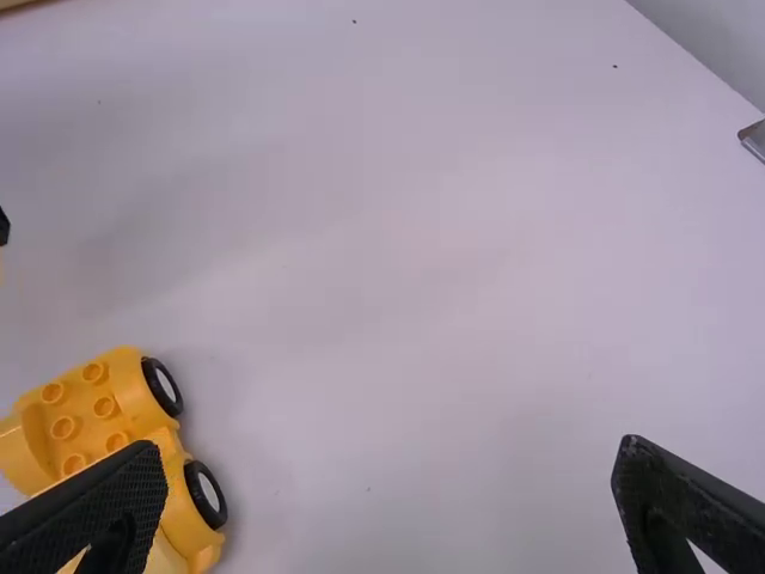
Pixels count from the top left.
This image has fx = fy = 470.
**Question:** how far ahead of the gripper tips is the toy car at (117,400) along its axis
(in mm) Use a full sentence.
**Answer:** Only counting the approach direction, the toy car at (117,400) is forward of the fingertip plane by 70 millimeters.

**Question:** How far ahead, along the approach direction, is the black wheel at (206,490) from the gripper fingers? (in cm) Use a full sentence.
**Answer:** In the gripper's forward direction, the gap from the tips to the black wheel at (206,490) measures 5.6 centimeters.

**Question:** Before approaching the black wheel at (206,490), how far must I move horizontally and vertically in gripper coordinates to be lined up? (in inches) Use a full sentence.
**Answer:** The alignment correction needed for the black wheel at (206,490) in the end effector's frame is 2.7 inches to the left and 2.8 inches down.

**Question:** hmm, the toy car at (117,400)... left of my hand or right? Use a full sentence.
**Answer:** Aligning the TCP with the toy car at (117,400) requires a shift to the left.

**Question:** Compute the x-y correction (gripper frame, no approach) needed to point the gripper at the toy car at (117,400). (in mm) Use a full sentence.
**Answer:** The alignment correction needed for the toy car at (117,400) in the end effector's frame is 102 millimeters to the left and 41 millimeters down.

